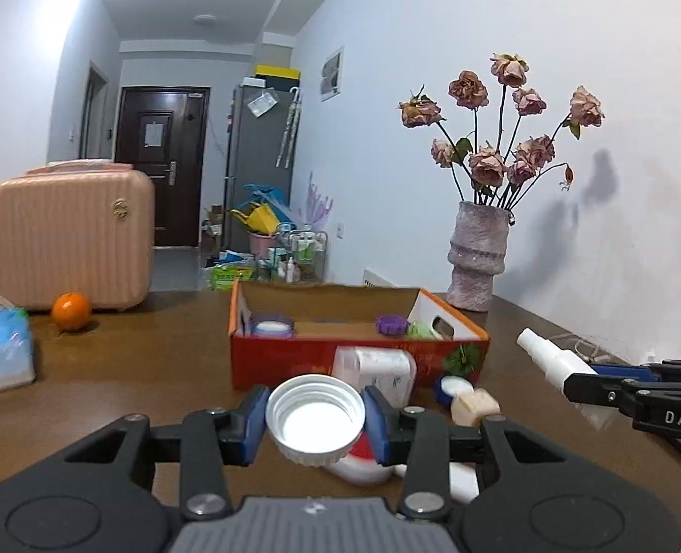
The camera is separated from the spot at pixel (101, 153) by 3.531 m.
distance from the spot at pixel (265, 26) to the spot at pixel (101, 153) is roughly 2.318 m
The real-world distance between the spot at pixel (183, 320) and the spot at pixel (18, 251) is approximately 0.320 m.
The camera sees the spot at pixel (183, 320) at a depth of 0.573 m.
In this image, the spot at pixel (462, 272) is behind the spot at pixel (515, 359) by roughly 0.237 m.
